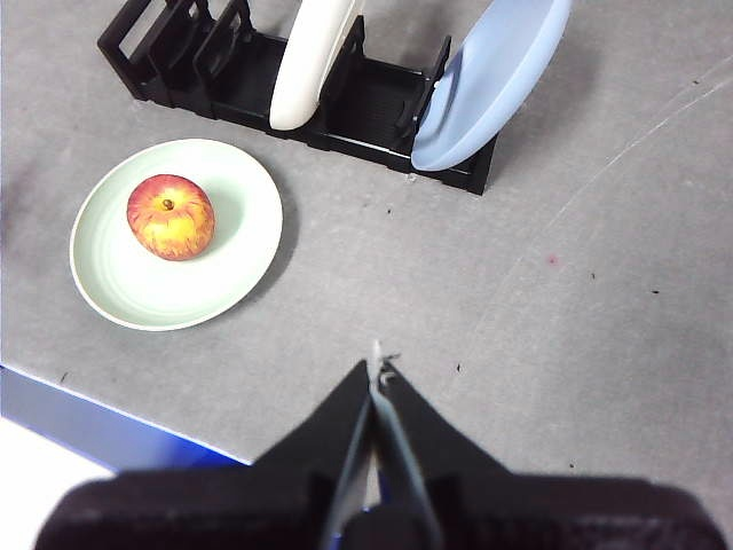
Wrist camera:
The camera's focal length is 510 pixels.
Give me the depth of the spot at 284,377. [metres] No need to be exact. 0.45 m
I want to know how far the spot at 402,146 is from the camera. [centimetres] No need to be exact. 50 cm
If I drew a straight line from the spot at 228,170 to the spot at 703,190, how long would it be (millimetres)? 458 mm
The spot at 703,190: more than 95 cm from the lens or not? No
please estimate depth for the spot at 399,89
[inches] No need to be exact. 22 in
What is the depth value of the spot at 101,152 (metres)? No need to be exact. 0.55 m
